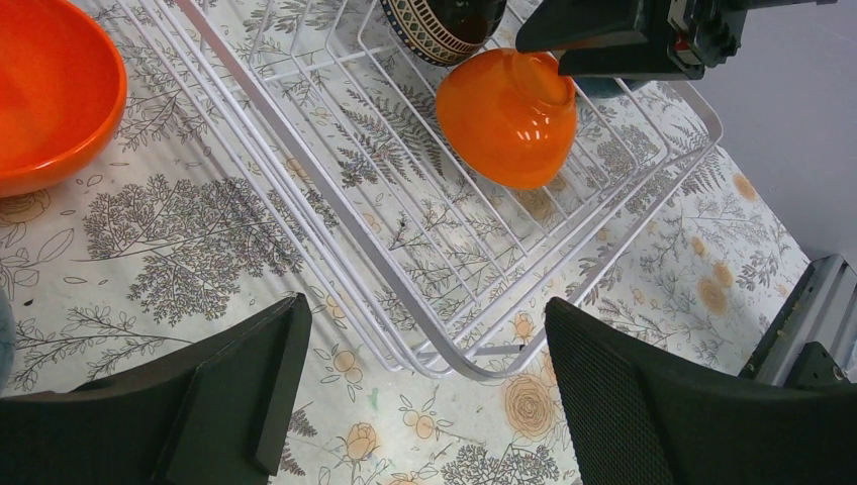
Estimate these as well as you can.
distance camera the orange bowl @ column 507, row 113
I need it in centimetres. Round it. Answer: Maybe 30cm.
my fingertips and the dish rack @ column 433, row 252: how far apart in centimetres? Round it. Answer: 16cm in a straight line.
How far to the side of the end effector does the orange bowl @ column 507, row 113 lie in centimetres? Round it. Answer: 6cm to the right, roughly.
